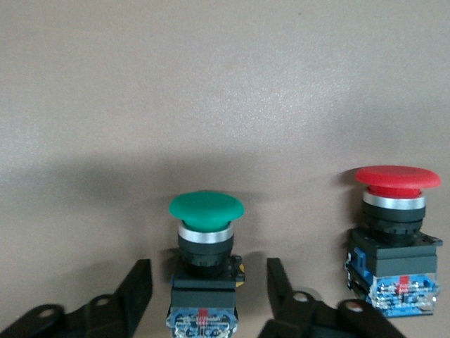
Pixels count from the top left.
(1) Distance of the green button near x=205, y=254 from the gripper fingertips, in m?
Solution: 0.038 m
